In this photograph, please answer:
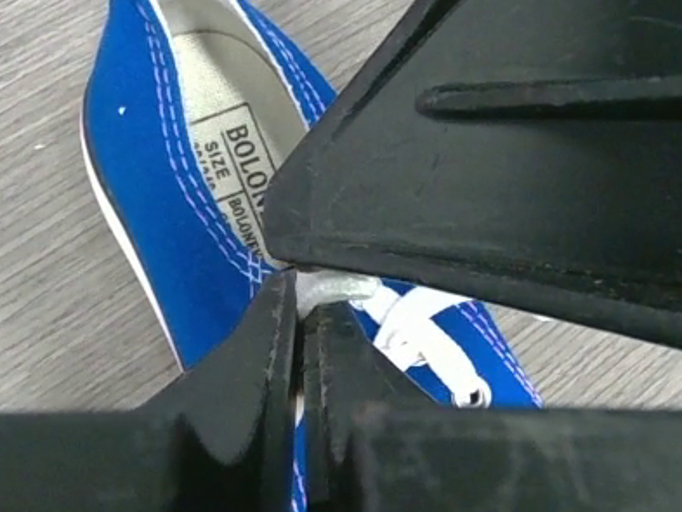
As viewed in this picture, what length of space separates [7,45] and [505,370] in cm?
17.9

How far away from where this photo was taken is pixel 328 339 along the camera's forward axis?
10.9 cm

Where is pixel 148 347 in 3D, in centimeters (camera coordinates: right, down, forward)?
(-5.6, 2.7, 21.9)

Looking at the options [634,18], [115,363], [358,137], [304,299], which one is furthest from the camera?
[115,363]

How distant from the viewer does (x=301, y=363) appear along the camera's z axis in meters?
0.108

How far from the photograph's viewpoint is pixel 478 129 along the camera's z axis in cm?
9.4

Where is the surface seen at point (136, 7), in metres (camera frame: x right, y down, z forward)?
(-0.047, -0.057, 0.167)

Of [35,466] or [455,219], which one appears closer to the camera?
[35,466]

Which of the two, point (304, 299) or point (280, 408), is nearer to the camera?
point (280, 408)

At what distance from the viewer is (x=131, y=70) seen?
17.4cm

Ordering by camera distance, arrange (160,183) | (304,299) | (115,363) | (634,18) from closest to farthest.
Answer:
(634,18)
(304,299)
(160,183)
(115,363)

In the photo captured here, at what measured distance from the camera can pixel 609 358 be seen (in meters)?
0.244

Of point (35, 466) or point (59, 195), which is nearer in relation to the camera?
point (35, 466)

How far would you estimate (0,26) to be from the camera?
231 mm

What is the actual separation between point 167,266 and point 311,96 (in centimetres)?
5.4

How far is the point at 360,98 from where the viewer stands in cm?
10.3

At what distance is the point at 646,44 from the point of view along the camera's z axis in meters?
0.081

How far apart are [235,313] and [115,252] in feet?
0.200

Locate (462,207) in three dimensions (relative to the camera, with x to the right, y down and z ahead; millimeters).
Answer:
(15, -6, 96)

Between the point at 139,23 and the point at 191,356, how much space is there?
0.081 metres

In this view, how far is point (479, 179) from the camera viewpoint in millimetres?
94
